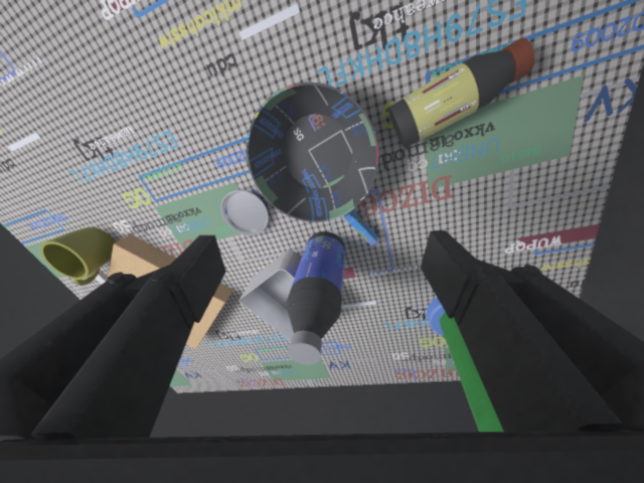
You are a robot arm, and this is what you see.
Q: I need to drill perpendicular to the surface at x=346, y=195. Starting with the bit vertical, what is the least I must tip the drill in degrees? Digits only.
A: 61
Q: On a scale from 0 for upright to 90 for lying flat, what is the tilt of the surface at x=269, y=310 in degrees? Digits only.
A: 0
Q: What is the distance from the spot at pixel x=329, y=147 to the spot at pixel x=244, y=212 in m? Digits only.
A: 0.156
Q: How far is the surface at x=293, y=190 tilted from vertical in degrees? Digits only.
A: 34
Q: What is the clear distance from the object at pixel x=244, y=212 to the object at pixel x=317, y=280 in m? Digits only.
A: 0.064
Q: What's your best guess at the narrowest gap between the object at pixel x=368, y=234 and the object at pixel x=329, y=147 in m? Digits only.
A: 0.021
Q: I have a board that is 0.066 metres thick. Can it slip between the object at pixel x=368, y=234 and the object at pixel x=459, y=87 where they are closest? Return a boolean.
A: true
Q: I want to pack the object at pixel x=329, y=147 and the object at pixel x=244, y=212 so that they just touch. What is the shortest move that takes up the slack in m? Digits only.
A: 0.043
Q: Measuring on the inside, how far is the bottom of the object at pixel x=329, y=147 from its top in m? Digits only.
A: 0.047
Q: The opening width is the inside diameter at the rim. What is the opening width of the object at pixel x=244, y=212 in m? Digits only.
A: 0.067
